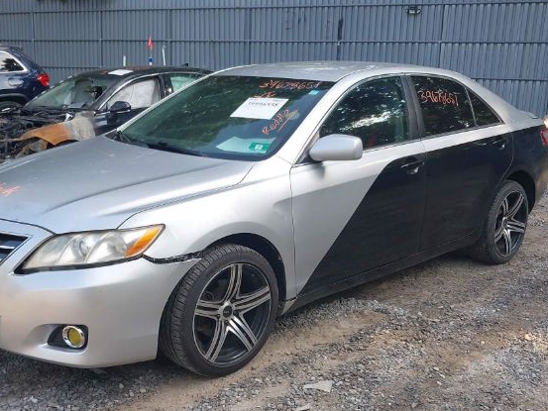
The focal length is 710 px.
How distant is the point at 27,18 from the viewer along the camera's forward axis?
18360 mm

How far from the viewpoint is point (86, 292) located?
3.29m

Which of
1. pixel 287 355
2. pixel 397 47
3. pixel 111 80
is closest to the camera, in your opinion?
pixel 287 355

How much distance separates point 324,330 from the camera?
14.9 ft

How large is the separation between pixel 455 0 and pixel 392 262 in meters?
10.0

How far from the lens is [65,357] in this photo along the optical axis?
3379 millimetres

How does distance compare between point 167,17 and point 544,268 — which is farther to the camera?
point 167,17

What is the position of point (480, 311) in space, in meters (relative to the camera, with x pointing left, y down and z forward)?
(-1.43, 0.74, 4.96)

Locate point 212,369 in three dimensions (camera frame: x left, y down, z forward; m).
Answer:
(0.33, 0.87, 3.75)

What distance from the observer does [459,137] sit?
17.3 ft

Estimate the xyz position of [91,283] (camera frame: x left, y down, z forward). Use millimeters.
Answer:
(851, 365, 3300)

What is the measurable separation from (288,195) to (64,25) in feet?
50.0

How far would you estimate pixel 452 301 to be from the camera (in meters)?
5.13

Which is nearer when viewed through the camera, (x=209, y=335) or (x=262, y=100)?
(x=209, y=335)

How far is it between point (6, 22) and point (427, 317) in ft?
55.7

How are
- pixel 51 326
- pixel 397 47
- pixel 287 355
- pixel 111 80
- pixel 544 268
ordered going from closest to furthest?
1. pixel 51 326
2. pixel 287 355
3. pixel 544 268
4. pixel 111 80
5. pixel 397 47

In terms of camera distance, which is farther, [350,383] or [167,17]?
[167,17]

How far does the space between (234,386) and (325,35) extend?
12.0 m

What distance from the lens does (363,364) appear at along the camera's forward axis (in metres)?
4.06

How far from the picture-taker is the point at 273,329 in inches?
171

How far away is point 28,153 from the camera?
8183 millimetres

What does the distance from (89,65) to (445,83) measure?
13486mm

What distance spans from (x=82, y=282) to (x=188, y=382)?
89 cm
